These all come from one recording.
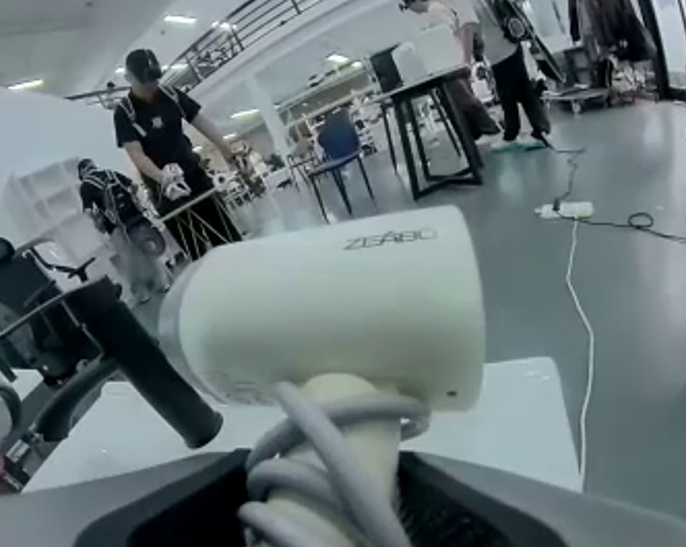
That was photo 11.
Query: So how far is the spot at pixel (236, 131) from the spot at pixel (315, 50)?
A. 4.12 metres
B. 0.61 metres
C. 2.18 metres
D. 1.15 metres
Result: C
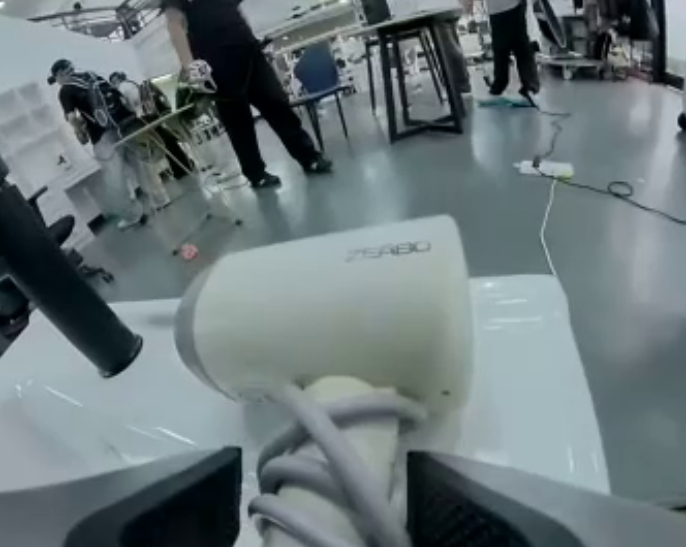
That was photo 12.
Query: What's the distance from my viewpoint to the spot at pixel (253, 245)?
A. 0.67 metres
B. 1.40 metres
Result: B
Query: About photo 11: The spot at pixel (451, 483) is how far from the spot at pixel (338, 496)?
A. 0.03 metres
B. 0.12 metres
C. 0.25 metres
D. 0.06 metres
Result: A
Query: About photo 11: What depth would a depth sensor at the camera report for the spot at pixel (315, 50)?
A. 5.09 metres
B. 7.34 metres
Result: A
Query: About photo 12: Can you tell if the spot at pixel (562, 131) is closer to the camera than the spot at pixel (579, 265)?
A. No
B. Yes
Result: A
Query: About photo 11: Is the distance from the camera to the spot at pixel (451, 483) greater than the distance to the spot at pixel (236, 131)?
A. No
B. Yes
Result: A
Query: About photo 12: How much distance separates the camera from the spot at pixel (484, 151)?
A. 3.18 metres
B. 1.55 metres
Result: B
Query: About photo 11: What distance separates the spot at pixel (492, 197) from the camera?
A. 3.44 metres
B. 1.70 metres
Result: B
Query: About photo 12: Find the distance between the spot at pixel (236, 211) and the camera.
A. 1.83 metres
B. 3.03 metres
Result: A
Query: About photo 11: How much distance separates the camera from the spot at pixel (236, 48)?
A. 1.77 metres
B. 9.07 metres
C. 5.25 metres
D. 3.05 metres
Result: C
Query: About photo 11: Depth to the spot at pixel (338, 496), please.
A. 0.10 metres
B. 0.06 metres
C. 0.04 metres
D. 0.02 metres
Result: B
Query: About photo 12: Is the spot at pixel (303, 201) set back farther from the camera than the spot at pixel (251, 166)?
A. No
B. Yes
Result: A
